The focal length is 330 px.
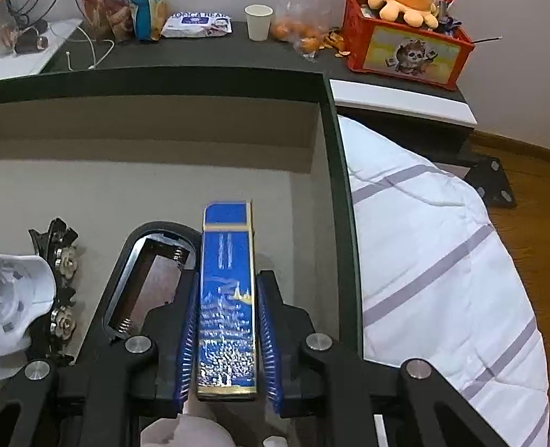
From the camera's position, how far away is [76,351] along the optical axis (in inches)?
4.96

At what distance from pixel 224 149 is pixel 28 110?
0.131 metres

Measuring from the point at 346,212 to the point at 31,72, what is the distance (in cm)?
94.2

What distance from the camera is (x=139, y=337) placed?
3.00 inches

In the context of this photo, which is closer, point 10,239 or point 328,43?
point 10,239

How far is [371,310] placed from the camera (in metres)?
0.155

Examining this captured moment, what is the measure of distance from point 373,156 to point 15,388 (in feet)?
0.690

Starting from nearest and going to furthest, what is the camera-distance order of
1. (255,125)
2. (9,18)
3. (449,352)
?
(449,352) → (255,125) → (9,18)

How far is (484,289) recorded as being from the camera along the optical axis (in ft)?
0.537

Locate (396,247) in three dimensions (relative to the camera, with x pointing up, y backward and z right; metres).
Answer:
(-0.014, -0.173, 0.066)

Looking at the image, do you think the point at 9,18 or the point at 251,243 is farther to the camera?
the point at 9,18

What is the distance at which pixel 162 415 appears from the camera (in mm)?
65

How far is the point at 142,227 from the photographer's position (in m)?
0.147

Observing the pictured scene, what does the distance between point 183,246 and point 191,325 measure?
0.060 meters

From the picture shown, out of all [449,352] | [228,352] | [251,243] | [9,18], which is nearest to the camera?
[228,352]

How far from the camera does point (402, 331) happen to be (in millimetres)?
150

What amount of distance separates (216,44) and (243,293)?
0.854 meters

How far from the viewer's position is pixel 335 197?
13.3 cm

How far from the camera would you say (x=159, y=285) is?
137mm

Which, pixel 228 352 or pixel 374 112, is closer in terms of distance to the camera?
pixel 228 352

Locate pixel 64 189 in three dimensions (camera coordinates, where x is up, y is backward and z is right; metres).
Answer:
(0.019, -0.170, -0.125)

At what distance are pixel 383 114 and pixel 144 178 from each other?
0.690m

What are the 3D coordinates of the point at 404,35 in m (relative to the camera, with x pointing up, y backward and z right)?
(0.439, -0.673, 0.331)
